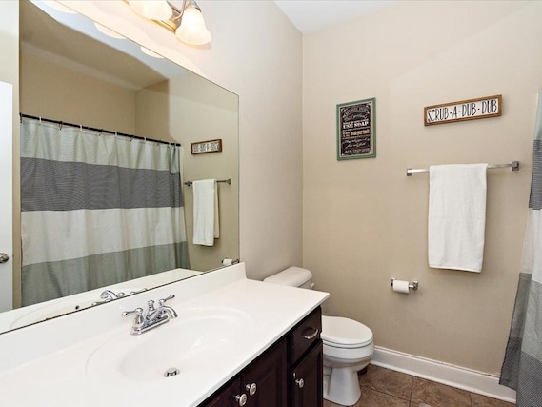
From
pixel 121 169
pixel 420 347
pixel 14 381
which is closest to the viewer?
pixel 14 381

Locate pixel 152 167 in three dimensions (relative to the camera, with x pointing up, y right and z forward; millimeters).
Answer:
(153, -498, 1199)

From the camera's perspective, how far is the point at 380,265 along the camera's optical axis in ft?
6.82

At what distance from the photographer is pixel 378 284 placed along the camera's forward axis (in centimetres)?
209

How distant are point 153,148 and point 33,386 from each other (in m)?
0.85

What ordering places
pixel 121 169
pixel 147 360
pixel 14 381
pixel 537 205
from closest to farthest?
pixel 14 381 < pixel 147 360 < pixel 121 169 < pixel 537 205

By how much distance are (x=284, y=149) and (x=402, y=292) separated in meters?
1.32

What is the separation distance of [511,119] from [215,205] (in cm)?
182

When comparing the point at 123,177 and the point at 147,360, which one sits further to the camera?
the point at 123,177

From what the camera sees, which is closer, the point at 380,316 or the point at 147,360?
the point at 147,360

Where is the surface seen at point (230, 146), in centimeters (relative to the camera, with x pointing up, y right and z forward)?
(32, -22, 157)

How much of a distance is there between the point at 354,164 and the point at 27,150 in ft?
6.27

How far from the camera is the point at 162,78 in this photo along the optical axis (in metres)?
1.21

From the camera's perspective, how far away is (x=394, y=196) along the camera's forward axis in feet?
6.63

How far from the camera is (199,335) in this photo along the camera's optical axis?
3.46ft

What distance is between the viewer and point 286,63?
2.13 m

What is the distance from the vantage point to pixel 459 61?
71.7 inches

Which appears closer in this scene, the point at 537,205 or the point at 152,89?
the point at 152,89

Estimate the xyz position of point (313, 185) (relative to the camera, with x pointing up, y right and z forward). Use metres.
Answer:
(0.15, 0.36, 2.34)

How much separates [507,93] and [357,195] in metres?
1.08

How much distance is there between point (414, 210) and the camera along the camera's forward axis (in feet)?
6.43

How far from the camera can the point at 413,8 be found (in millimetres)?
1947

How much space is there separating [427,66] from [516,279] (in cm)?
147
